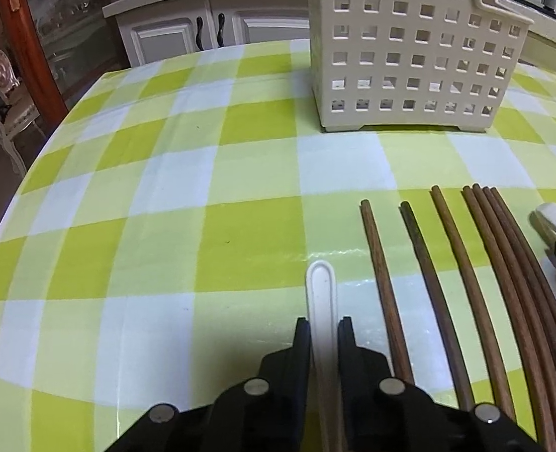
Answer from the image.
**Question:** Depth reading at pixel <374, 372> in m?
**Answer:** 0.08 m

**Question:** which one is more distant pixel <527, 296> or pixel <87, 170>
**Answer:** pixel <87, 170>

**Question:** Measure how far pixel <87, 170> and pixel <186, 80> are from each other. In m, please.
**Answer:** 0.15 m

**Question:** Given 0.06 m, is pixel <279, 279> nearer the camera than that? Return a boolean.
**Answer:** false

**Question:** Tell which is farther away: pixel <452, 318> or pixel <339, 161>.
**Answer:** pixel <339, 161>

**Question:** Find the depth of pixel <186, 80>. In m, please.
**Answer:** 0.30 m

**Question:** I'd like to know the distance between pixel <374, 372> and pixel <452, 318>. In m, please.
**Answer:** 0.07 m

